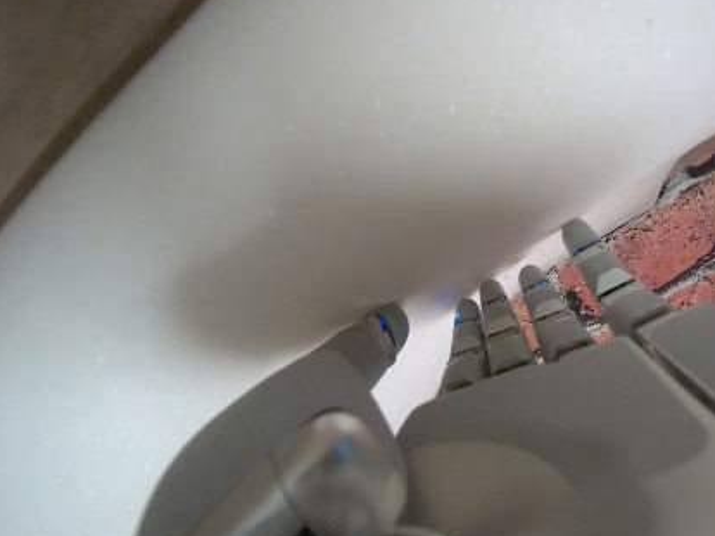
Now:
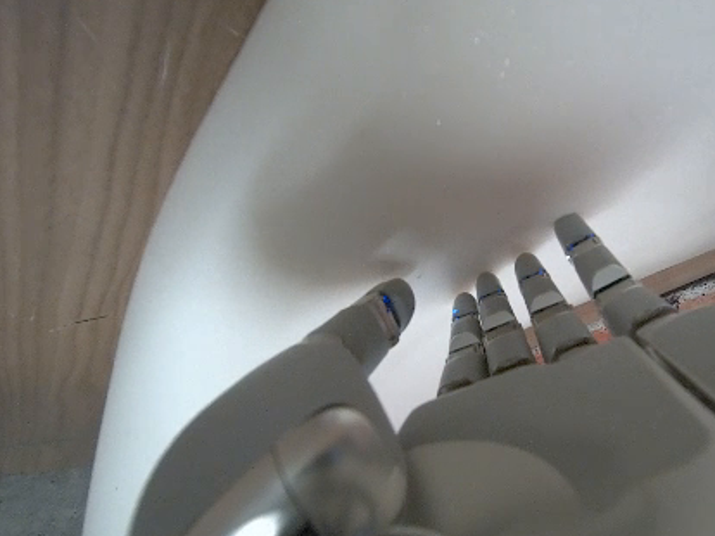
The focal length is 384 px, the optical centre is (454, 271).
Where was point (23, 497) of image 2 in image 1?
out of view
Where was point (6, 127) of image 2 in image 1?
out of view
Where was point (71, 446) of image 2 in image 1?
out of view
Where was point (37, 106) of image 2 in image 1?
out of view
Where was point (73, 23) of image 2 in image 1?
out of view
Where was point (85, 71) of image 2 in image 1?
out of view
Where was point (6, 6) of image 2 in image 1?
out of view
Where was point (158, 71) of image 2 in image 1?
out of view
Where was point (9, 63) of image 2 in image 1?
out of view
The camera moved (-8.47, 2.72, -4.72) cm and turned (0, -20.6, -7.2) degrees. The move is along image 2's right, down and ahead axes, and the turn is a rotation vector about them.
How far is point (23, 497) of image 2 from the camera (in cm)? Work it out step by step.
In image 1: out of view, so can't triangulate
Depth by eye ≈ 56.4 cm
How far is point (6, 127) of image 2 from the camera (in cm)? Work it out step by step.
In image 1: out of view, so can't triangulate
Depth by eye ≈ 11.1 cm
